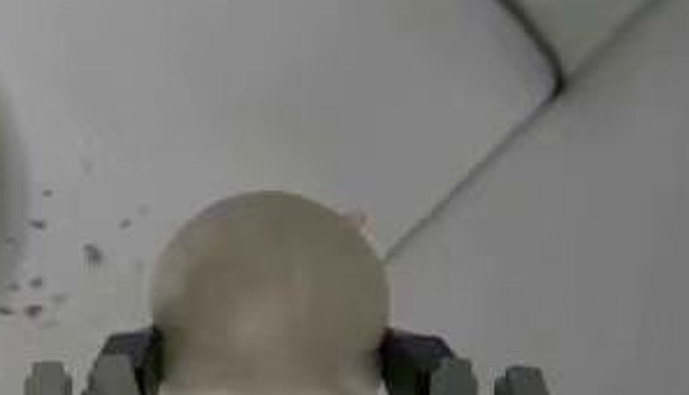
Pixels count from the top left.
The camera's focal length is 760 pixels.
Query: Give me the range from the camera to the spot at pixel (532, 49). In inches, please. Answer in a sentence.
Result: From the viewpoint of this photo, the spot at pixel (532, 49) is 21.6 in away.
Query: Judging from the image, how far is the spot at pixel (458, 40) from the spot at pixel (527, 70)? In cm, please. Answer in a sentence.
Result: Measured in 3D, the distance from the spot at pixel (458, 40) to the spot at pixel (527, 70) is 5.8 cm.
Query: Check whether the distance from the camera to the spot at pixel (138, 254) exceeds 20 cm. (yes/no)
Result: yes
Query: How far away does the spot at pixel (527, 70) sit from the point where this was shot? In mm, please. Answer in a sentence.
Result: The spot at pixel (527, 70) is at a depth of 553 mm.
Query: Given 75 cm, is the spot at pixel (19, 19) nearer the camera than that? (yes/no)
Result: yes
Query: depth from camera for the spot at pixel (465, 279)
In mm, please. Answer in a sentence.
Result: The spot at pixel (465, 279) has a depth from the camera of 592 mm.
